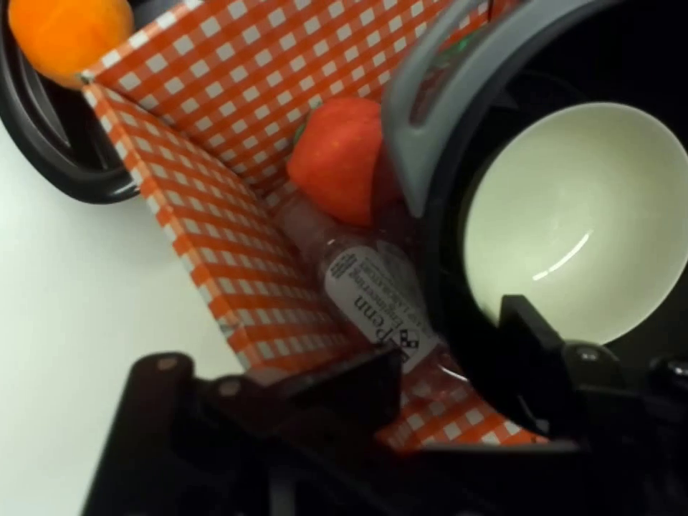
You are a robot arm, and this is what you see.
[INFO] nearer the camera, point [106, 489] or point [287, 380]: point [106, 489]
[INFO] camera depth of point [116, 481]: 8.1 centimeters
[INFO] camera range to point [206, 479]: 8.6 centimeters
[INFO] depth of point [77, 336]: 25.0 centimeters
